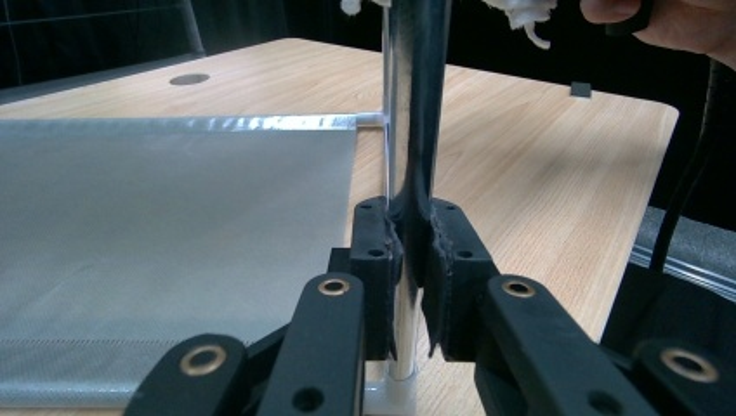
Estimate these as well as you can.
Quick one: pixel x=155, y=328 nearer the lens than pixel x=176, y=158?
Yep
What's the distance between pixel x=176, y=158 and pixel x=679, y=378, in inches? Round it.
13 inches
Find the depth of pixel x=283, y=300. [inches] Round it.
7 inches
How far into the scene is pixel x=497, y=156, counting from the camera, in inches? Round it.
12 inches
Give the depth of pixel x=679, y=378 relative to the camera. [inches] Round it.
2 inches
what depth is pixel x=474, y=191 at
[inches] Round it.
10 inches
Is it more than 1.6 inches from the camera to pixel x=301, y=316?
Yep
